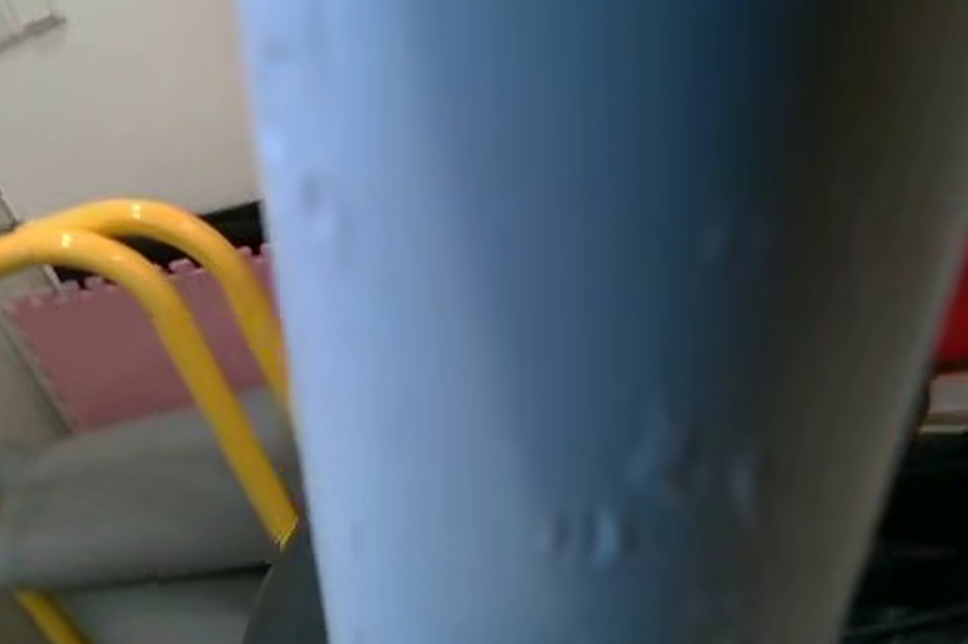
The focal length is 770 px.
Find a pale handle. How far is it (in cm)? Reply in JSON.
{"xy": [595, 305], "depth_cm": 5.9}
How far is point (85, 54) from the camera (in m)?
0.968
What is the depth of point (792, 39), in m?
0.051
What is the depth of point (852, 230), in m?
0.058
